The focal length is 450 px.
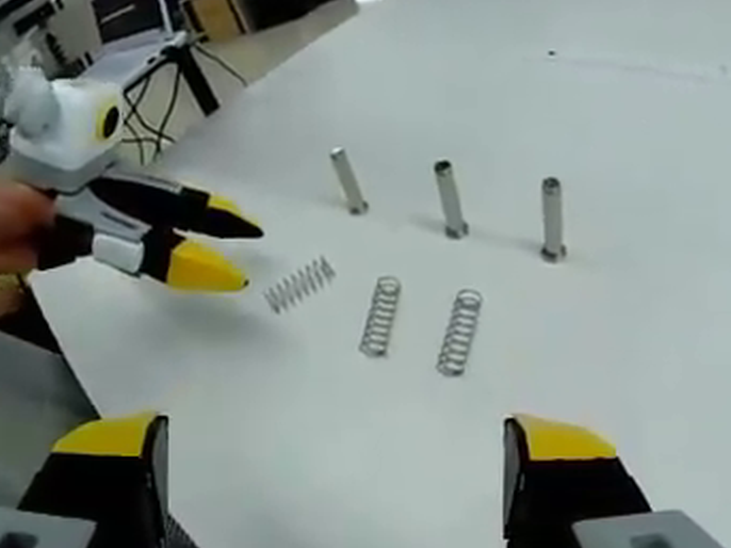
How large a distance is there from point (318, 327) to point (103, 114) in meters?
0.20

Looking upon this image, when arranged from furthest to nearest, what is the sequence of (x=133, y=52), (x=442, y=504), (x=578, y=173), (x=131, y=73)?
(x=133, y=52) → (x=131, y=73) → (x=578, y=173) → (x=442, y=504)

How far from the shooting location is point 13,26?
3702 millimetres

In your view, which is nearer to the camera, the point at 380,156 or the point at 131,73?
the point at 380,156

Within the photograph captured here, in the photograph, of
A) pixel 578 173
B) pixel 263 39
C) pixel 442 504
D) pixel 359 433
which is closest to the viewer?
pixel 442 504

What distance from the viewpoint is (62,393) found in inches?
13.65

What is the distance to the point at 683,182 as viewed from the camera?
0.915 feet

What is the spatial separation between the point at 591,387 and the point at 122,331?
0.36 m

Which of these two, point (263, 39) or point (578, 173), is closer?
point (578, 173)

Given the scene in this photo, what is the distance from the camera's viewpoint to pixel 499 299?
0.889 ft

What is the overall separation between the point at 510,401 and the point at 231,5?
510.8cm

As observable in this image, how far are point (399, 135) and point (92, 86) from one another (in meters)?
0.30

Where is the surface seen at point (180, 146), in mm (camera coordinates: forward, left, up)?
(622, 279, 190)

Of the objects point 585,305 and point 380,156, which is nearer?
point 585,305

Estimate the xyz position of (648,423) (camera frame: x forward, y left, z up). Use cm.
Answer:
(18.7, -14.3, -7.8)

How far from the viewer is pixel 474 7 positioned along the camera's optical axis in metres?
0.68

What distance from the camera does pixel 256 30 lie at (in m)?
4.29

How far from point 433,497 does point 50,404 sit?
0.34m

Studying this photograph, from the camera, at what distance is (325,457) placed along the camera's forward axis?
0.23 metres

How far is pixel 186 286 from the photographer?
26.2 centimetres

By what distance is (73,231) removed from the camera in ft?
0.79

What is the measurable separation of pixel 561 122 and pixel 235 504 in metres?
0.40

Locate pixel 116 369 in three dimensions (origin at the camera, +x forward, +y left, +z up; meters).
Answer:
(0.327, 0.202, -0.084)
